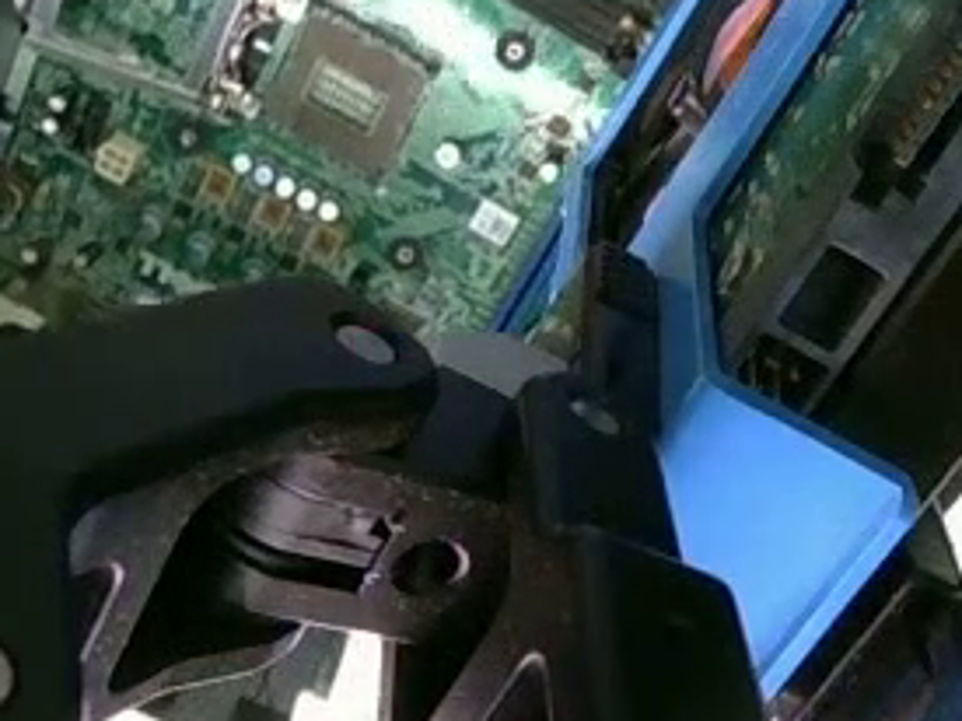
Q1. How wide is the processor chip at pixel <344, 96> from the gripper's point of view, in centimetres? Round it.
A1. 4 centimetres, roughly.

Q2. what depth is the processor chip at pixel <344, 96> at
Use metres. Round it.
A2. I'd say 0.42 metres.

